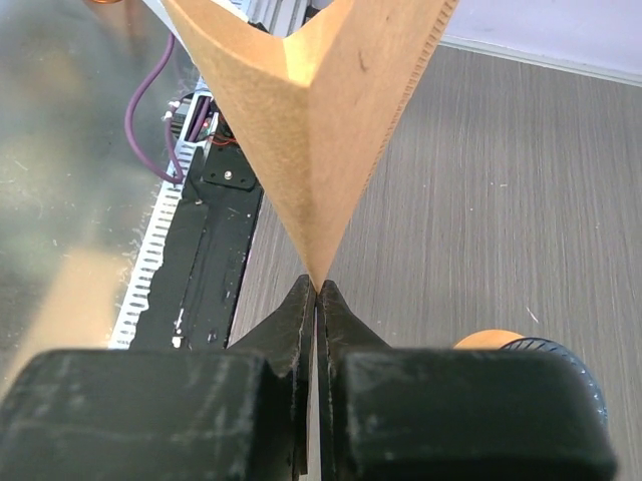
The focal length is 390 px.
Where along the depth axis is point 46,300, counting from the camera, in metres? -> Approx. 0.452 m.
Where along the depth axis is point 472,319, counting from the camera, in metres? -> Approx. 0.494 m.
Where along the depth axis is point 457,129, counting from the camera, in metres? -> Approx. 0.590 m.
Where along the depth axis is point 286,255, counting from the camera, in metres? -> Approx. 0.500 m.
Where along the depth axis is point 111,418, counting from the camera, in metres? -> Approx. 0.031 m.
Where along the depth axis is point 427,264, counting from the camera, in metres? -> Approx. 0.513 m.
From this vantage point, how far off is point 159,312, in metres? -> Approx. 0.460 m.
